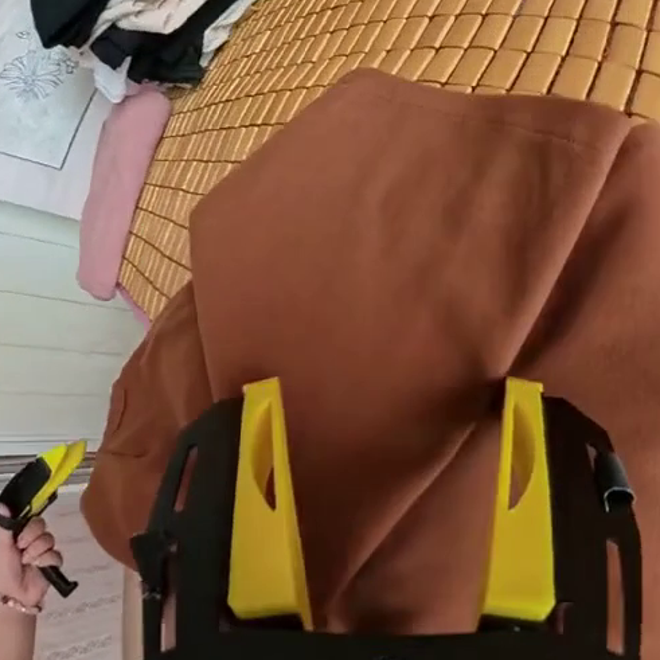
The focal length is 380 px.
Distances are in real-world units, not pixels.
I'm wondering how far point column 292, row 652 is from point column 256, row 640.
approx 0.6 centimetres

I'm wondering how far point column 315, row 656 is from point column 168, row 118.
approx 63.2 centimetres

i need the depth for point column 256, row 640
4.5 centimetres or so.

Point column 190, row 89 is how far from the camera?
It's roughly 46.9 centimetres from the lens.

Could you estimate how much farther point column 168, row 118 is from the camera than point column 292, row 652?
Point column 168, row 118 is farther by 45.7 centimetres.

Where along the depth axis is point column 315, row 656, counting from the camera?
The camera is 4.1 centimetres from point column 315, row 656.

